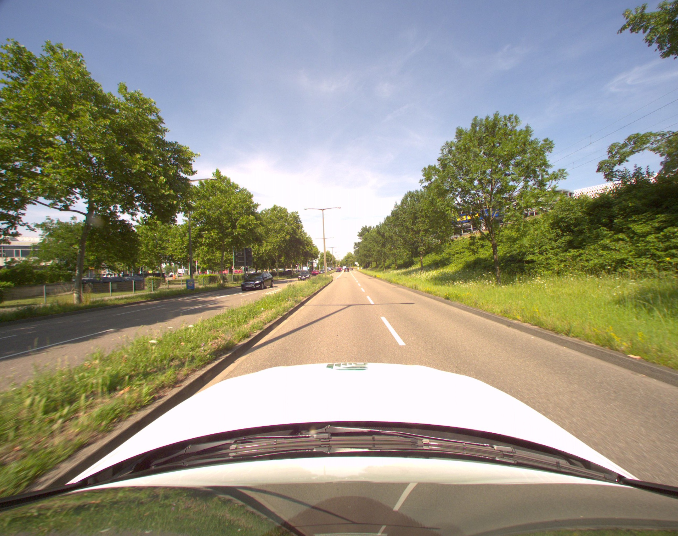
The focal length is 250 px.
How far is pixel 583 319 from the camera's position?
16.8 feet

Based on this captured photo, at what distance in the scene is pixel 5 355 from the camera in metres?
5.33

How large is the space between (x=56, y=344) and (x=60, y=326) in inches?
175

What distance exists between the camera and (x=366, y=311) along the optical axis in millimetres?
9066

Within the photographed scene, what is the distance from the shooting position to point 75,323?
30.9 ft

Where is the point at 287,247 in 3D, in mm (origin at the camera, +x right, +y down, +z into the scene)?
(-11219, -3671, 50909)

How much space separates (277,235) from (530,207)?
43.5m

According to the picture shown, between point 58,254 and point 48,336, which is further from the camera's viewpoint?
point 58,254

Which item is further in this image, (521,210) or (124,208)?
(124,208)

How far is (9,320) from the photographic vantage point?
973cm

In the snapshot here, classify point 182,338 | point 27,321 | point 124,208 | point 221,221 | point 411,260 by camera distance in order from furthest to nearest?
point 411,260 → point 221,221 → point 124,208 → point 27,321 → point 182,338

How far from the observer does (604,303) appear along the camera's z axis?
21.6 ft

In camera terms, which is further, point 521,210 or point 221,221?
point 221,221

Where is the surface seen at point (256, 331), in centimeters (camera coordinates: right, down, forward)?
(-195, 143, 566)

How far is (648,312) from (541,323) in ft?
7.63

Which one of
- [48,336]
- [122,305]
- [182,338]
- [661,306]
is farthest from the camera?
[122,305]

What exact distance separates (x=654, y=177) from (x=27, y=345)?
26.2m

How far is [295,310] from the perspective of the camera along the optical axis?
30.5ft

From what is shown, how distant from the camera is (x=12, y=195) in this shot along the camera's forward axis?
12.7 m

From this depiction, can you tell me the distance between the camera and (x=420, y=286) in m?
15.7

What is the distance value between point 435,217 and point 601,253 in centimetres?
735

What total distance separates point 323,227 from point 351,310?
2817 cm

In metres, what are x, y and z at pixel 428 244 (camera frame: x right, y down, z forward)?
(8.59, -2.20, 25.79)
